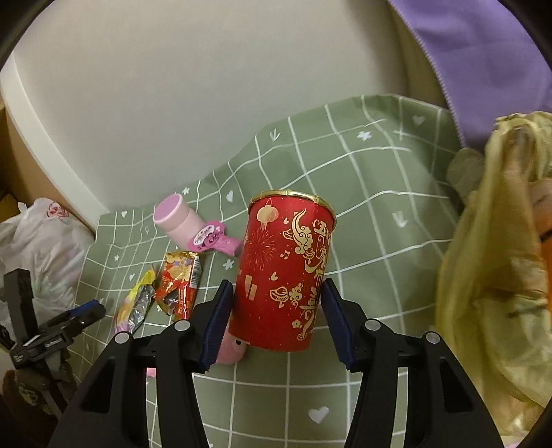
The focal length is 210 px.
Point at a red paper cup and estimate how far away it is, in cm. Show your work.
Position in the image: (290, 226)
Edges: (240, 261), (322, 278)
Size in pixels = sqrt((322 - 240)^2 + (278 - 261)^2) = 84 px
Actual size ≈ 4.5 cm
Distance from the camera = focal length * actual size / size in pixels = 210 * 4.5 / 84 = 11.2 cm
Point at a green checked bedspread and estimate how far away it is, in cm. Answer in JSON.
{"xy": [376, 156], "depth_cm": 17.2}
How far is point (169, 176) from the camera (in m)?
0.325
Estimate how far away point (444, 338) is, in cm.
8.4
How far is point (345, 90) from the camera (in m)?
0.212
